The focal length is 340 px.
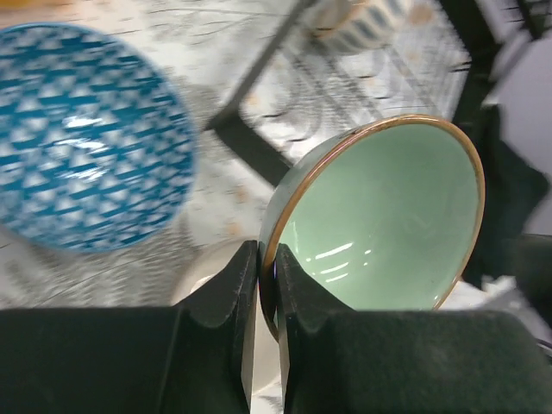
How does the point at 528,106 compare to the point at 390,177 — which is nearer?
the point at 390,177

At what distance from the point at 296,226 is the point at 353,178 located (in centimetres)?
3.5

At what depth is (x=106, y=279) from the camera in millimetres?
251

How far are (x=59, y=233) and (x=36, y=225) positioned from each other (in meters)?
0.010

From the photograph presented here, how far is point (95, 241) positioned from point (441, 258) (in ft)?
0.591

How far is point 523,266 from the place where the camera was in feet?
0.743

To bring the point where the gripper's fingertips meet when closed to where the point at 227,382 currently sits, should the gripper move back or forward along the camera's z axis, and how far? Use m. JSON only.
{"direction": "back", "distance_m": 0.087}

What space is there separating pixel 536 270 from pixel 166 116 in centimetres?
26.7

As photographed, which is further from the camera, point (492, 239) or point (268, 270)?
point (492, 239)

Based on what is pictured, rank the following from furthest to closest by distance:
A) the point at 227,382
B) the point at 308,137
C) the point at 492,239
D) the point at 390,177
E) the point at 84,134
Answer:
the point at 492,239, the point at 308,137, the point at 84,134, the point at 390,177, the point at 227,382

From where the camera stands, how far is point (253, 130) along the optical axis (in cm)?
24.0

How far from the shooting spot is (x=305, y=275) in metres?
0.103

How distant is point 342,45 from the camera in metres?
0.324

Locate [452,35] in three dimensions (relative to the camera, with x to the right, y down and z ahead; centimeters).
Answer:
(29.3, -27.9, 53.4)

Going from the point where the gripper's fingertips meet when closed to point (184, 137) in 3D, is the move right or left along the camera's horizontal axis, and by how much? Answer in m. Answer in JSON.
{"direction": "left", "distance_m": 0.052}

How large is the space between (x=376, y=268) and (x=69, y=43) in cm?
20.3

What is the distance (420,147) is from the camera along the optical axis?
0.483ft

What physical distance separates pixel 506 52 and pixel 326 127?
12.80 inches

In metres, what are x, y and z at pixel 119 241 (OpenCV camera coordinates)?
(-0.079, 0.016, 0.177)

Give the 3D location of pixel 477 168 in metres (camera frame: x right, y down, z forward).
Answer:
(0.094, -0.019, 0.151)

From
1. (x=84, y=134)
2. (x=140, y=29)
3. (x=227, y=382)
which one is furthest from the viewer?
(x=140, y=29)

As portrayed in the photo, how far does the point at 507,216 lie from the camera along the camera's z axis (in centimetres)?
51.1

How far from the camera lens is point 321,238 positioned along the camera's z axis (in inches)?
6.76

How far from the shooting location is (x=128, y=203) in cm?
21.5

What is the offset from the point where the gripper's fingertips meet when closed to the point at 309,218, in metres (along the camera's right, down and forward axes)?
(0.021, -0.014, 0.014)

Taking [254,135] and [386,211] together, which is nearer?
[386,211]

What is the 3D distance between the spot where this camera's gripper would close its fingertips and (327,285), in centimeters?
5.0
